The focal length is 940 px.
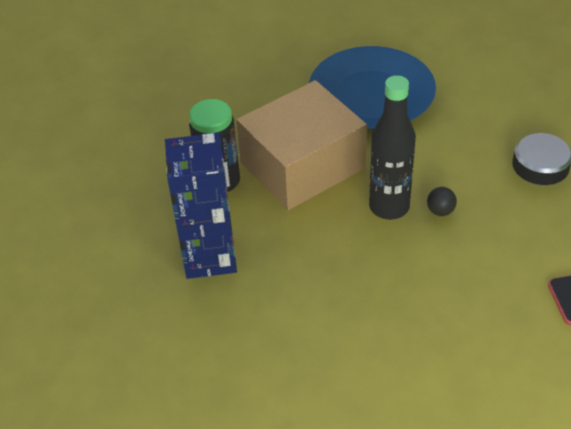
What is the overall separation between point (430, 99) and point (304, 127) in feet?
0.83

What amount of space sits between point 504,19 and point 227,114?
0.62 metres

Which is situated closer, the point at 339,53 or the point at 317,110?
the point at 317,110

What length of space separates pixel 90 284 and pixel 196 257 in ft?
0.52

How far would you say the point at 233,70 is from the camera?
1612mm

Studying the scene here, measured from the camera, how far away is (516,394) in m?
1.17

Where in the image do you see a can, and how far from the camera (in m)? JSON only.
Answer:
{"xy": [542, 159], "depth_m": 1.390}

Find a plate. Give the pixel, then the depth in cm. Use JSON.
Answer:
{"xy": [368, 77], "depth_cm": 157.9}

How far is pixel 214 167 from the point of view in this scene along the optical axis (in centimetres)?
116.9

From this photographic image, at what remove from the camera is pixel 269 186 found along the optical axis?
1.40 meters

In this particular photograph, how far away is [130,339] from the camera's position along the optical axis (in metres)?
1.25

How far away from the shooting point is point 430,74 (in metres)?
1.55

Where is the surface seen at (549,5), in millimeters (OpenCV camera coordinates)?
(476, -376, 1700)

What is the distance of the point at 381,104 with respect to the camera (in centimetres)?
153.2

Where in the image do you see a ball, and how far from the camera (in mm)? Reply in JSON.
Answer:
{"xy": [442, 201], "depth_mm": 1338}

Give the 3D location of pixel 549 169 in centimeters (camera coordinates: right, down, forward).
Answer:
(38.6, -6.5, 137.6)

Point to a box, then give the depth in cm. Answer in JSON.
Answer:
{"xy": [302, 144], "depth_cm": 135.0}

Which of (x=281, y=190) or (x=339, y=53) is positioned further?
(x=339, y=53)

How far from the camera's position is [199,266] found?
4.238 feet

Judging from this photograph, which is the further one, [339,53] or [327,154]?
[339,53]

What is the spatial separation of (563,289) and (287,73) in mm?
607
